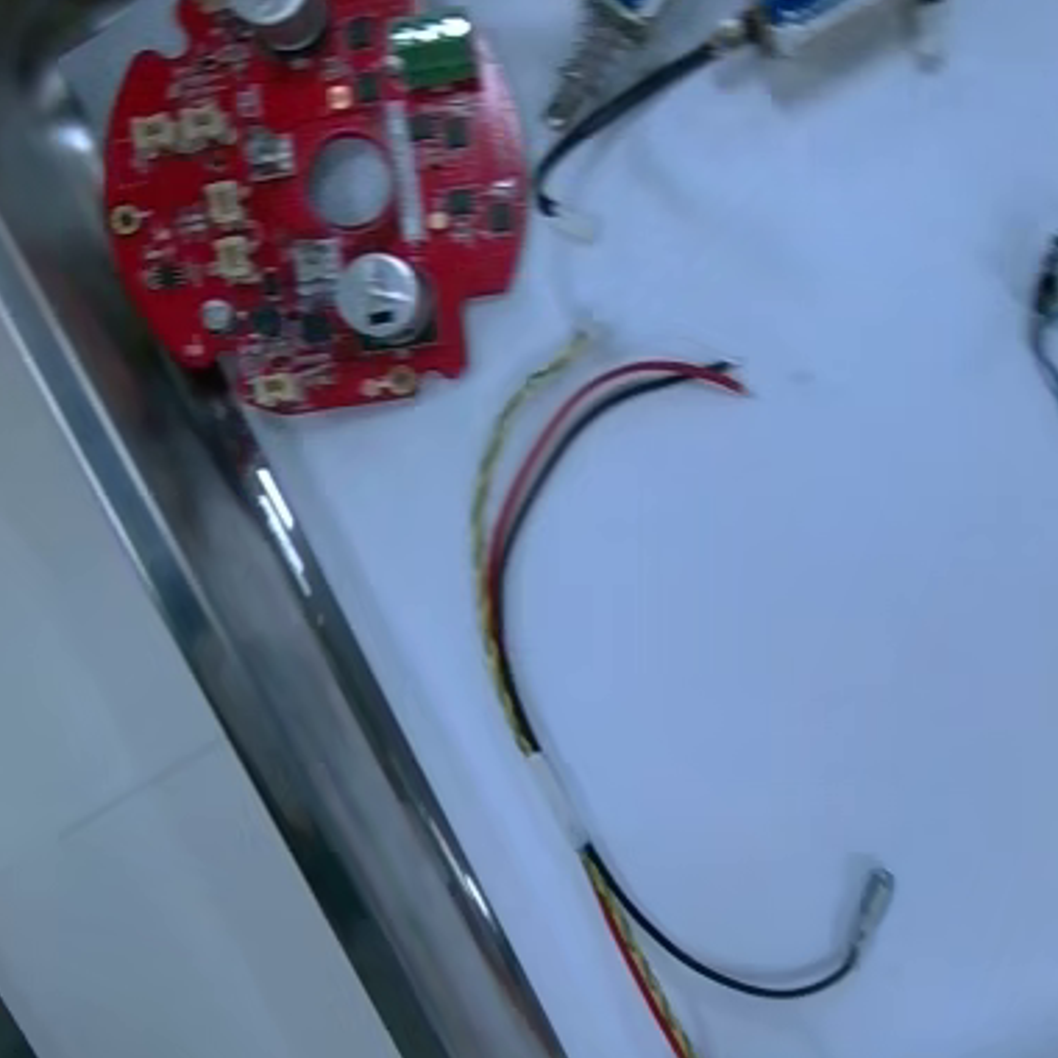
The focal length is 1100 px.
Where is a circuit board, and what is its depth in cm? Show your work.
Position in the image: (212, 176)
Edges: (106, 213), (521, 149)
Apparent size = √((521 − 106)² + (213 − 149)²) = 420 px
Physical size ≈ 9.0 cm
Distance from the camera = focal length × physical size ÷ apparent size = 1100 × 9.0 ÷ 420 = 23.6 cm
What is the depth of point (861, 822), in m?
0.234
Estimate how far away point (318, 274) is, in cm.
23.1
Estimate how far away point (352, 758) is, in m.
0.244
